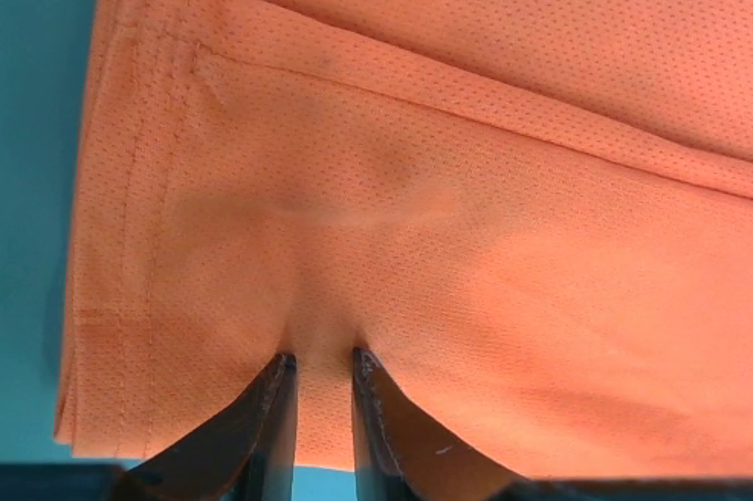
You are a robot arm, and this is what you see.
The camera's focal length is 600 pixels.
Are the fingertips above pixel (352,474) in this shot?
Yes.

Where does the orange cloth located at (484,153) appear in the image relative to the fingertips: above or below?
Above.

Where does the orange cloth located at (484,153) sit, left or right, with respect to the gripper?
Right.

